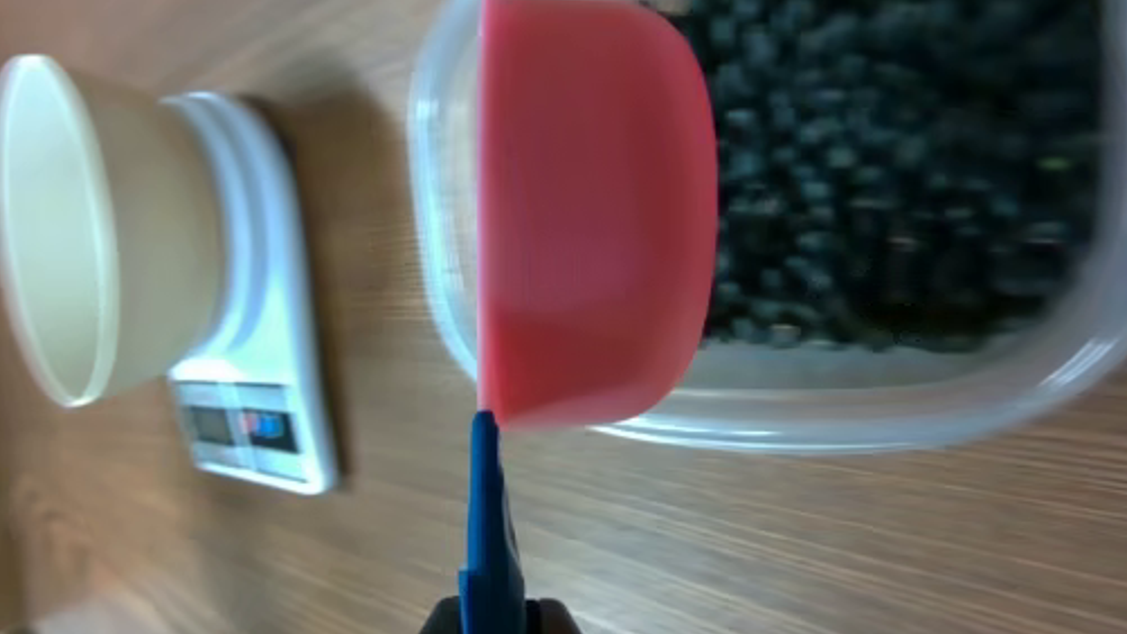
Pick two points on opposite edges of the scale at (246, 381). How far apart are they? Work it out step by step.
Actual span ≈ 21.5 cm
Opposite edges: (205, 93), (262, 482)
Span in the image = √((262 − 205)² + (482 − 93)²) = 393 px
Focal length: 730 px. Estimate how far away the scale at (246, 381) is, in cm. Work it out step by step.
Distance from the camera = focal length × actual span / span in the image = 730 × 21.5 / 393 = 39.9 cm
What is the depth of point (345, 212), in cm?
35.6
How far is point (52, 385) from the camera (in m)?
0.38
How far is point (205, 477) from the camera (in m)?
0.52
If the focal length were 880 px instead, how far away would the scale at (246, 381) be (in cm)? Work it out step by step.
Distance from the camera = focal length × actual span / span in the image = 880 × 21.5 / 393 = 48.1 cm
